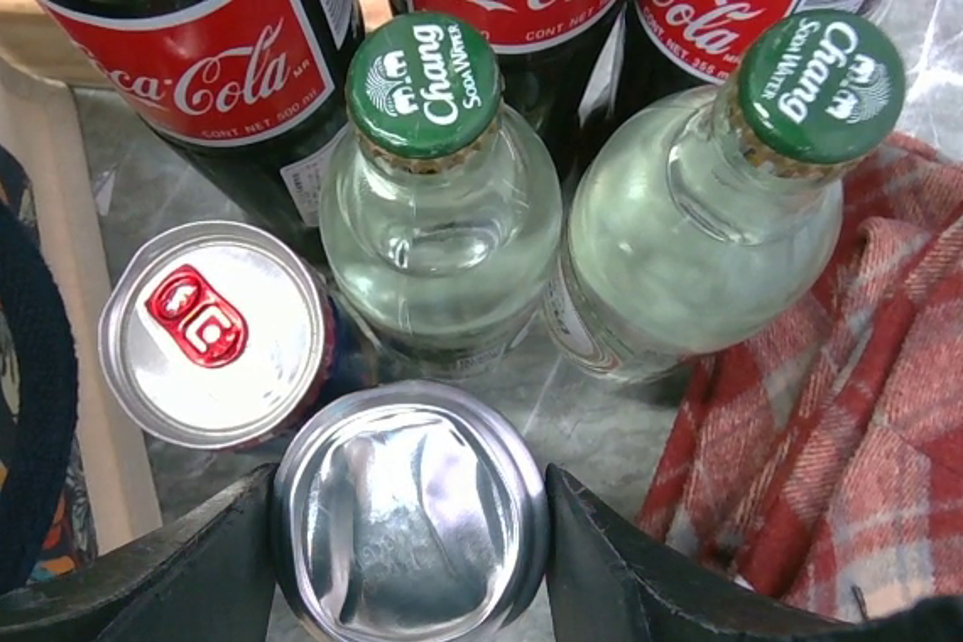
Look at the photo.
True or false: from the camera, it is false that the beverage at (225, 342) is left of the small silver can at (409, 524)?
false
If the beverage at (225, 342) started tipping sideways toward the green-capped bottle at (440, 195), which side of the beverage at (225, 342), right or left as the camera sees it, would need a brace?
right
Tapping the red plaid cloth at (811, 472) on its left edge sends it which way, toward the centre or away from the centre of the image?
away from the centre
